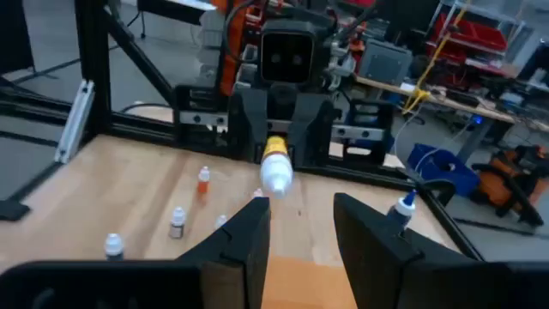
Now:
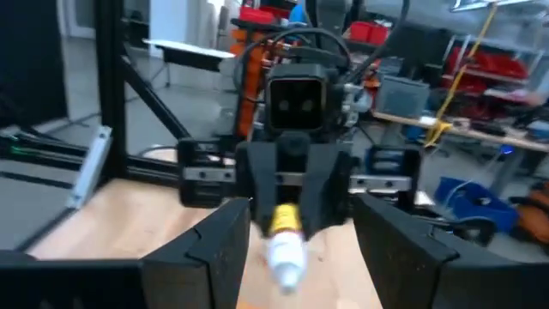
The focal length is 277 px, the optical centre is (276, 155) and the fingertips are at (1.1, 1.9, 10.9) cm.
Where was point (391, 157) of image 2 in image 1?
[369, 111]
